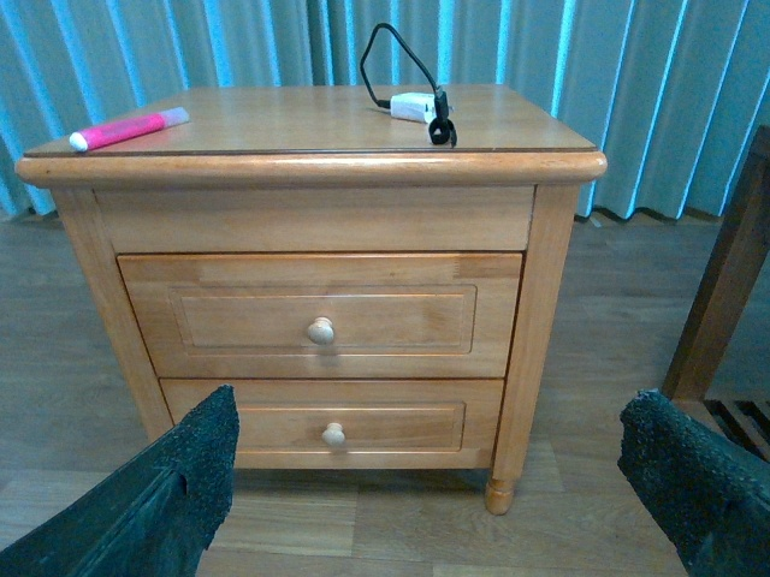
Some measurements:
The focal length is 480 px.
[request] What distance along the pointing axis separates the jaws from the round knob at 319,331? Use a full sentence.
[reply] The gripper's remaining advance to be level with the round knob at 319,331 is 11.6 in.
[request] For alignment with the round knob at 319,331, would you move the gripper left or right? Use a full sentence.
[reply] From the hand's current position, the round knob at 319,331 is to the left.
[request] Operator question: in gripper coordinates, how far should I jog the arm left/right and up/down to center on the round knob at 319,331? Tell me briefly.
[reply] Go 2.8 in left and 7.2 in down.
